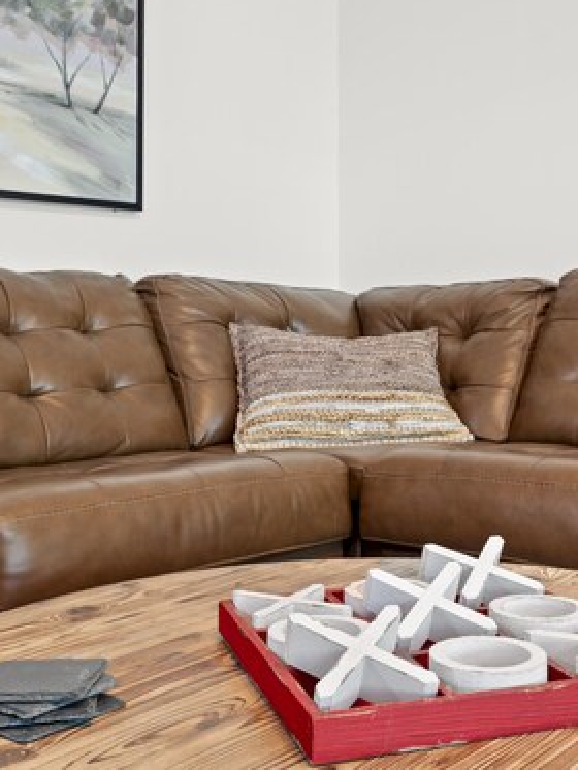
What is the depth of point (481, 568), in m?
1.145
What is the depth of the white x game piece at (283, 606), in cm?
108.2
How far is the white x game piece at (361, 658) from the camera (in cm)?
85.8
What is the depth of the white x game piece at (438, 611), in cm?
101.2
